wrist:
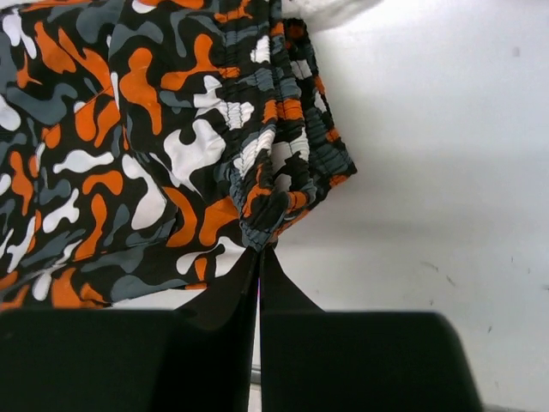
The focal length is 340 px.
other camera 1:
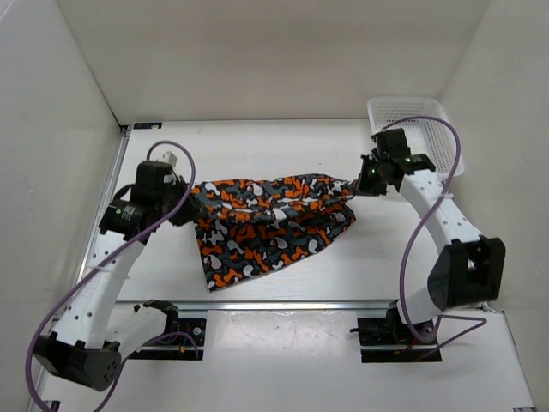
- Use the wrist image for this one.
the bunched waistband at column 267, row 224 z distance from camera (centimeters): 13.3
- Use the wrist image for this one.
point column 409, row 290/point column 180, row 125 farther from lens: point column 409, row 290
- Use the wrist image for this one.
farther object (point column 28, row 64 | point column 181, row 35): point column 28, row 64
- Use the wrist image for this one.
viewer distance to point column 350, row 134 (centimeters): 25.4
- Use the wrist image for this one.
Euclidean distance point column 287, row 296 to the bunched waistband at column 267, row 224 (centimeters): 4.9
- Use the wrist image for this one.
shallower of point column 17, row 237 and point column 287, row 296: point column 287, row 296
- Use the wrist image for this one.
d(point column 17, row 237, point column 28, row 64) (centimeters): 14.5
